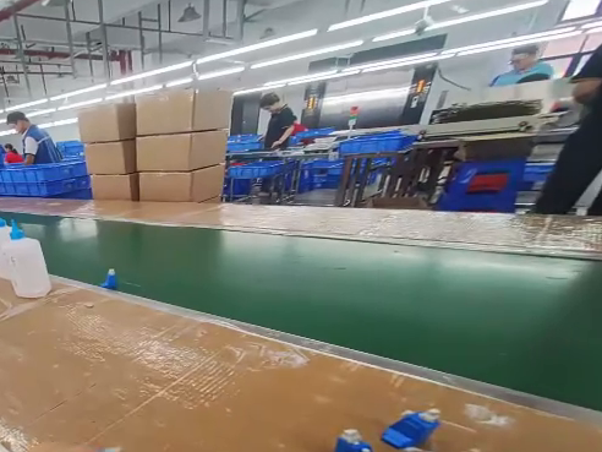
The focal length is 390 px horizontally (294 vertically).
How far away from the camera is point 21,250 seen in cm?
62.7

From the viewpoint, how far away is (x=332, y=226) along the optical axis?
1.426 metres

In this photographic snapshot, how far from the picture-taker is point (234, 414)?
41.2cm

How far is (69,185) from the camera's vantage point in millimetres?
2396

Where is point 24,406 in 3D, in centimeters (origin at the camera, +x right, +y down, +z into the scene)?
(-28.1, 26.9, 34.6)

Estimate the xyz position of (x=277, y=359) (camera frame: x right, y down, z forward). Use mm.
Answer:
(-11, 221, 539)

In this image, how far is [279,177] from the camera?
485.3cm

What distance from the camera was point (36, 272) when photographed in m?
0.653

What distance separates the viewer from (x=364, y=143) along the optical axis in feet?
14.440

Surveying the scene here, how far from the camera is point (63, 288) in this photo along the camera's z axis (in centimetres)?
70.6

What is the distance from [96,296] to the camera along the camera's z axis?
26.80 inches
